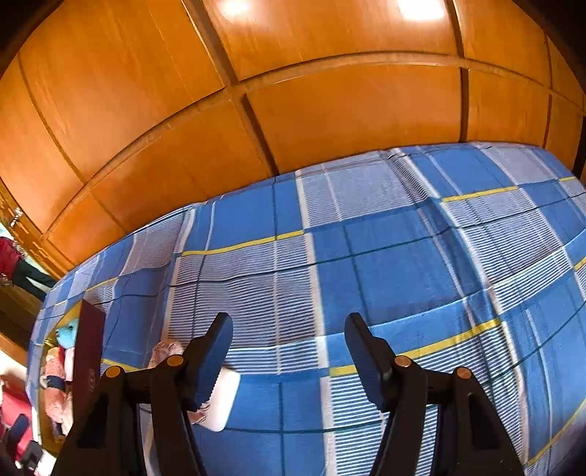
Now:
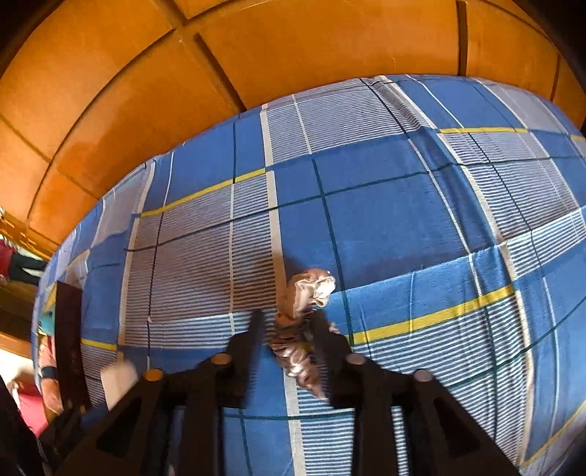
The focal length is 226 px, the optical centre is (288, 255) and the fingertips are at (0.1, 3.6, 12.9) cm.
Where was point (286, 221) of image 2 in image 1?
[324, 275]
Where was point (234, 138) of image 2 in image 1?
[273, 200]
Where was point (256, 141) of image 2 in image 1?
[294, 205]
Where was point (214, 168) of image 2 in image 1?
[256, 224]
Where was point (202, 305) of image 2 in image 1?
[248, 338]
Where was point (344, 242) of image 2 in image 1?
[369, 292]
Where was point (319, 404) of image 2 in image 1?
[352, 416]
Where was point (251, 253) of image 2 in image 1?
[294, 299]
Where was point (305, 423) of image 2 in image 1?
[339, 434]
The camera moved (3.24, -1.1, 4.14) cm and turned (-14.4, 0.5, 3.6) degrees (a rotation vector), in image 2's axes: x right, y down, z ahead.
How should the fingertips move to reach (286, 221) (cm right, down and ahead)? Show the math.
In image 1: (324, 275)
Lens distortion: small
Corrected for the turn = (324, 275) rotated by (14.4, -0.5, -3.6) degrees = (322, 216)
Disparity in x = 322 - 286 = 36 px
Pixels from centre = 322 - 288 = 34 px
Depth = (focal length · move right - pixels from centre · move ahead) / disparity = (226 · 3.24 - 34 · 4.14) / 36 = (732.24 - 140.76) / 36 = 591.48 / 36 = 16.4 cm
Right of the camera = (x - centre x) · depth / focal length = (286 - 288) · 16.4 / 226 = -0.1 cm
Down from the camera = (y - centre y) · depth / focal length = (221 - 255) · 16.4 / 226 = -2.5 cm
Offset = (right, down, depth) - fingertips = (-0.1, -2.5, 16.4) - (0.1, 3.6, 12.9) = (-0.2, -6.1, 3.5) cm
Would closing now pinch that exact spot? no
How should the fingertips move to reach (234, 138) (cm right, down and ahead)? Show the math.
In image 1: (273, 200)
Lens distortion: too large to triangulate
Depth ≈ 22.9 cm
Right of the camera ≈ -6.2 cm
Down from the camera ≈ -13.5 cm
Offset = (right, down, depth) - fingertips = (-6.2, -13.5, 22.9) - (0.1, 3.6, 12.9) = (-6.3, -17.1, 10.0) cm
Would closing now pinch that exact spot? no
